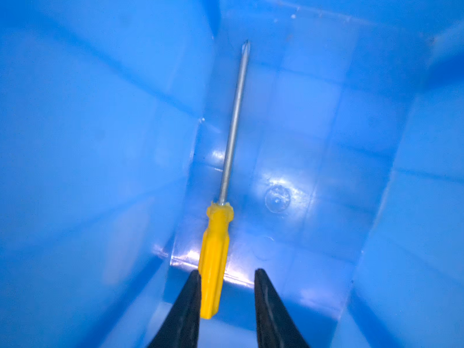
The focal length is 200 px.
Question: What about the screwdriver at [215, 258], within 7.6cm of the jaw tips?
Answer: Yep

